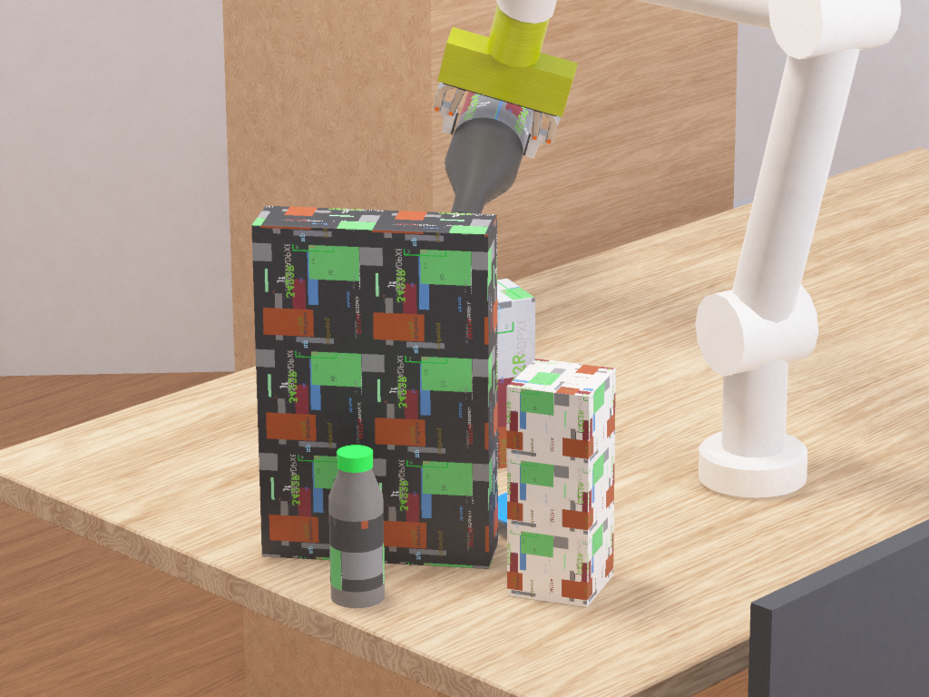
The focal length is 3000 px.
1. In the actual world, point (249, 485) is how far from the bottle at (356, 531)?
0.31 metres
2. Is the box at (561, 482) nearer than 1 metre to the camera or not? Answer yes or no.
no
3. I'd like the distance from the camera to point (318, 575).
2.61 metres
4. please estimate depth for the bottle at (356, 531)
2.53 metres
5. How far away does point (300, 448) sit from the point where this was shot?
2.61 metres
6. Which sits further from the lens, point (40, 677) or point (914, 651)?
point (40, 677)
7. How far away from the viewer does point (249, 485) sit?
2.81 metres
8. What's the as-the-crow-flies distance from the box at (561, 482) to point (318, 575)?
0.24 metres
